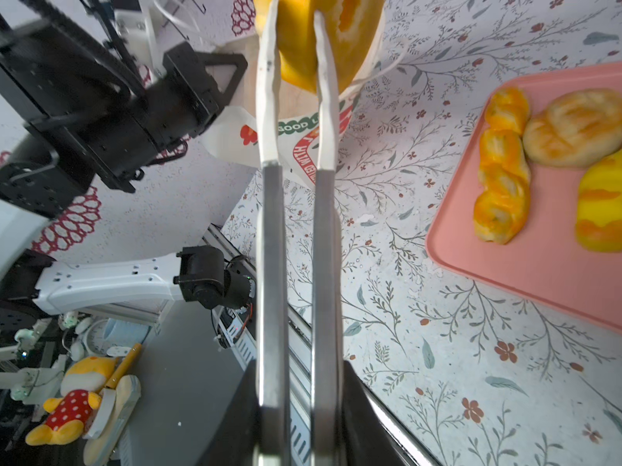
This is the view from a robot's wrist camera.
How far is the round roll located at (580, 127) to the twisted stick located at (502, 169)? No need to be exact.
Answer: 7 cm
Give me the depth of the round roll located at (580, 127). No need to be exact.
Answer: 26 cm
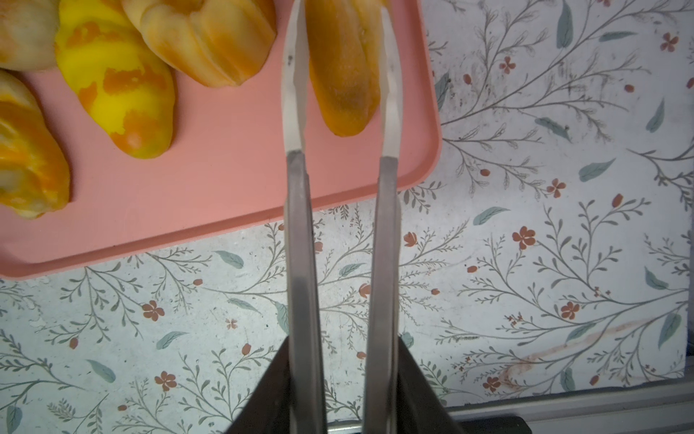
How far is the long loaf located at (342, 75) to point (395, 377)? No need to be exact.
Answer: 15 cm
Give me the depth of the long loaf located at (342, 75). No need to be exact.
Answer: 15 cm
